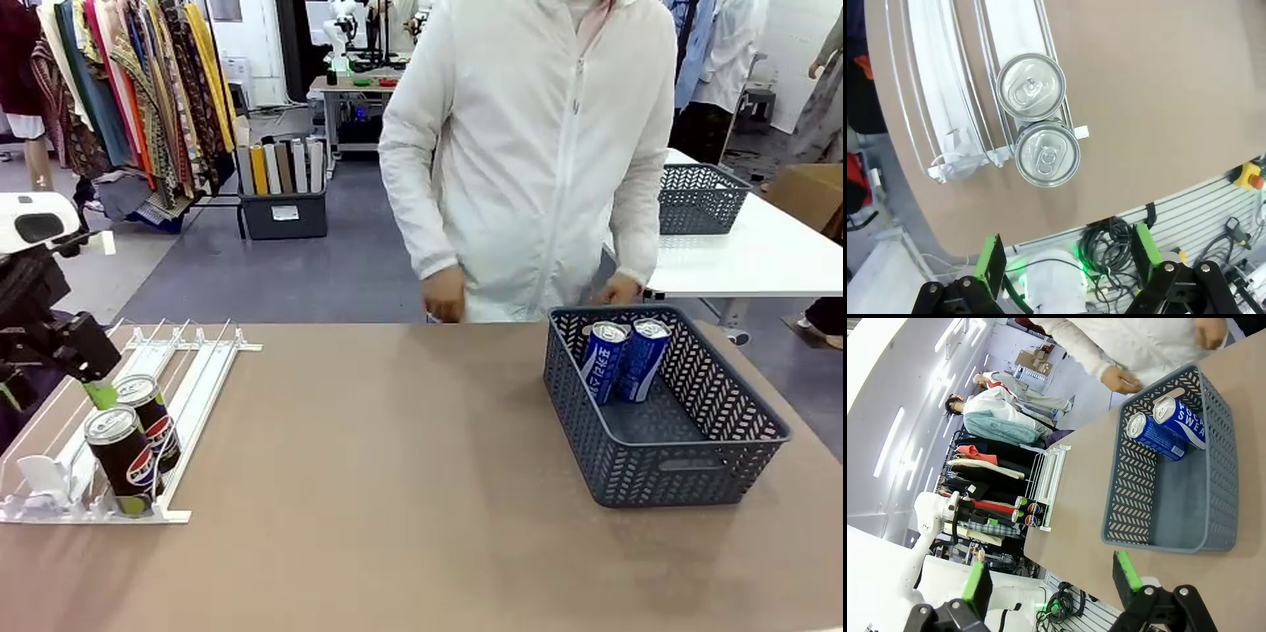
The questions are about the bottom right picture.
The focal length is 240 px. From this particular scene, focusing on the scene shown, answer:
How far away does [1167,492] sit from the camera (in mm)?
484

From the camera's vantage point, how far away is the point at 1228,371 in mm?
397

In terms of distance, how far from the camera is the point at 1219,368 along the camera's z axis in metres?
0.429

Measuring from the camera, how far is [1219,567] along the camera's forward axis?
336mm

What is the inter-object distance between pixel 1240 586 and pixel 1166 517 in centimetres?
22.5

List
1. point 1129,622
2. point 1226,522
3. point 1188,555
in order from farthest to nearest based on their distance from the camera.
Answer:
point 1188,555
point 1226,522
point 1129,622

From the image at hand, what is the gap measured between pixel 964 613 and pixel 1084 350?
28.04 inches

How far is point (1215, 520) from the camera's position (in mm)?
271

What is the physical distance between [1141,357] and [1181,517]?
0.443 metres

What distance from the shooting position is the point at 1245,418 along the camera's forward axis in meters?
0.346

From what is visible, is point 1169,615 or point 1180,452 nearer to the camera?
point 1169,615

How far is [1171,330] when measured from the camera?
1.498 ft

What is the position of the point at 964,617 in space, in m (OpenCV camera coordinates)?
(-0.040, 0.060, 0.089)

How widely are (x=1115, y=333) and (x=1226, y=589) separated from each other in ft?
2.118

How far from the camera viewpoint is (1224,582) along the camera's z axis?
1.020ft

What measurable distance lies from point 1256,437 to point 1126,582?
0.406 metres

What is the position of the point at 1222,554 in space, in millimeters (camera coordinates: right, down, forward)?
(305, 130, 340)

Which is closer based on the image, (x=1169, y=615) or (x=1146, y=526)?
(x=1169, y=615)

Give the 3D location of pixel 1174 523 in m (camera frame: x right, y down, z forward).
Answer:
(0.250, 0.085, 0.444)

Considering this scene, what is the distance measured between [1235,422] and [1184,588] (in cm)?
44.0

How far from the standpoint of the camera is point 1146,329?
48.6 cm

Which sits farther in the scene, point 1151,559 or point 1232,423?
point 1151,559

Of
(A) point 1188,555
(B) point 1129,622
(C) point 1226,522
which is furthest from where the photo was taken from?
(A) point 1188,555
